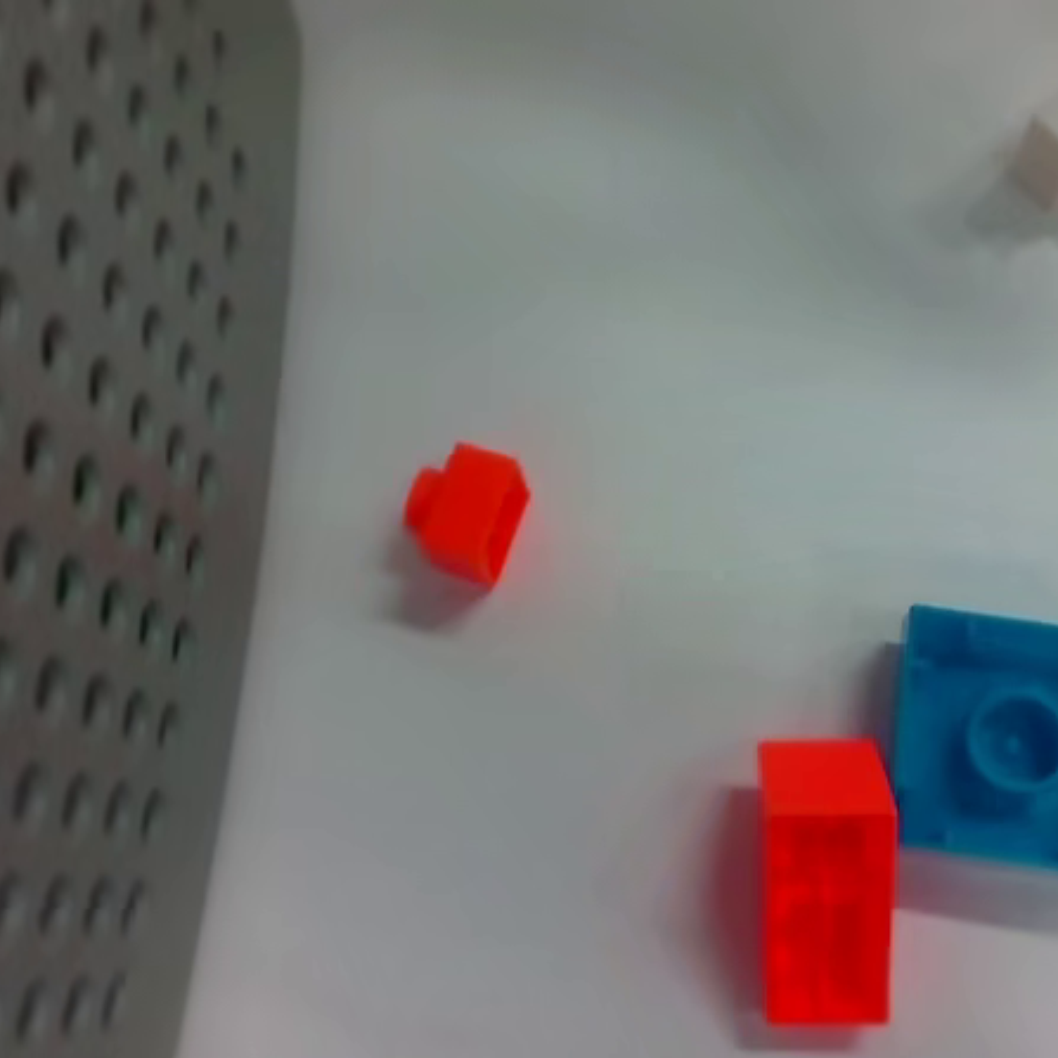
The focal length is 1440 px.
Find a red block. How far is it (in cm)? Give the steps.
Pixel: (827, 794)
Endpoints: (828, 742), (828, 1023)
Size in the image = 1023 − 742 = 281 px
Actual size ≈ 3.5 cm
Depth = focal length × actual size / size in the image = 1440 × 3.5 / 281 = 17.9 cm
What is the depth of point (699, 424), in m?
0.21
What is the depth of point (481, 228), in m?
0.22
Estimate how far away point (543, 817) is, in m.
0.20
